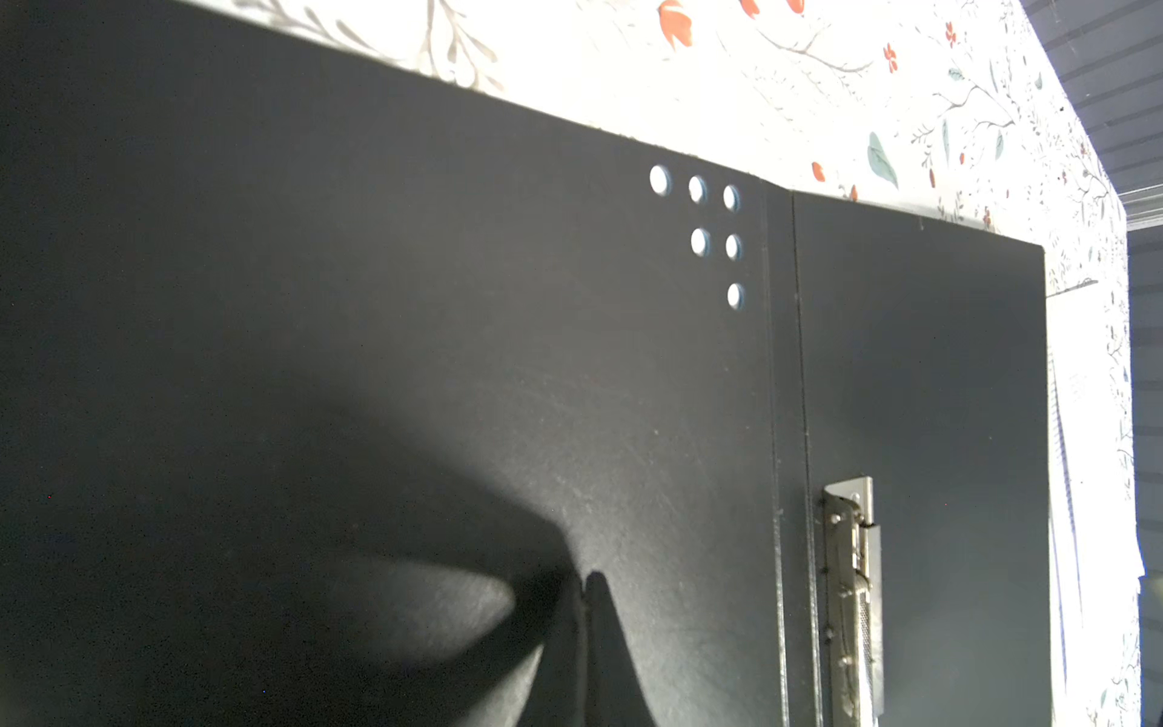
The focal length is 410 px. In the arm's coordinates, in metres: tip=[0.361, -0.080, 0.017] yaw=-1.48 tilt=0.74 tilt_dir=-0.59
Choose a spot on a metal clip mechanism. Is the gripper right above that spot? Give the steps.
Metal clip mechanism: at (854, 632)
Where the gripper would land: (573, 595)
Offset right in the image ≈ 0.112 m
Offset up in the image ≈ -0.035 m
Image right, in the arm's axes = (cos(yaw), sin(yaw)) = (cos(-1.48), sin(-1.48)) = (0.091, -0.996)
Image up, in the arm's axes = (-sin(yaw), cos(yaw)) = (0.996, 0.091)
Move = offset right · image right + offset up · image up = 0.112 · (0.091, -0.996) + (-0.035) · (0.996, 0.091) = (-0.025, -0.115) m
Target = tip + move = (0.361, -0.080) + (-0.025, -0.115) = (0.336, -0.195) m
Length of the move = √((-0.025)² + (-0.115)²) = 0.118 m
Lined up (within 0.02 m)? 0.118 ≥ 0.02, so no
